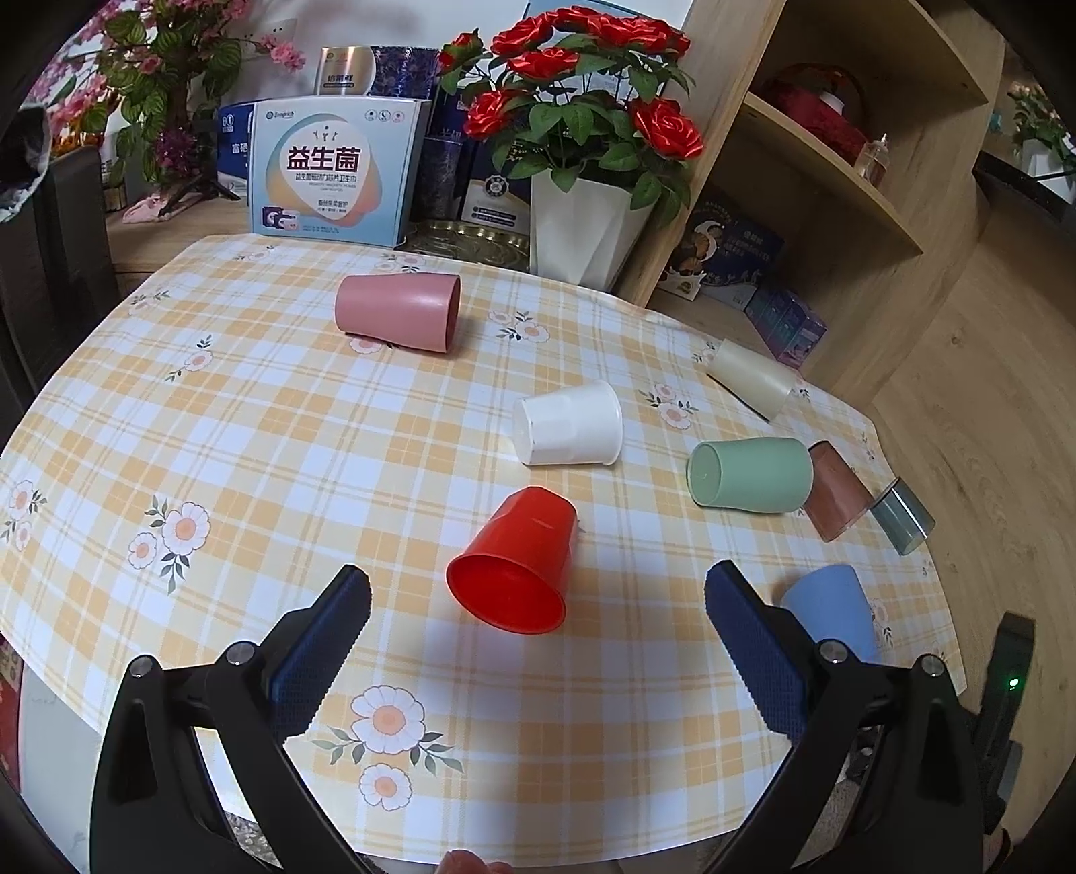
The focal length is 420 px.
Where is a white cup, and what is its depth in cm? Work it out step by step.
Location: (569, 426)
Edge pixels: (567, 388), (567, 463)
Apparent size = 463 - 388 = 75 px
Physical size ≈ 5.3 cm
Distance = focal length × physical size / apparent size = 420 × 5.3 / 75 = 29.7 cm
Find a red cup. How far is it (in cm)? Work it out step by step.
Location: (510, 577)
Edge pixels: (463, 551), (570, 565)
Apparent size = √((570 - 463)² + (565 - 551)²) = 108 px
Physical size ≈ 5.5 cm
Distance = focal length × physical size / apparent size = 420 × 5.5 / 108 = 21.4 cm
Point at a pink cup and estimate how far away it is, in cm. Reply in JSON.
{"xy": [412, 310], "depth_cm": 31.6}
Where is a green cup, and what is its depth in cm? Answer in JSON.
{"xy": [760, 474], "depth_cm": 30.3}
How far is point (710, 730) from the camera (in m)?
0.203
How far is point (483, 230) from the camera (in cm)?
64.9
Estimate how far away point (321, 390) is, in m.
0.297
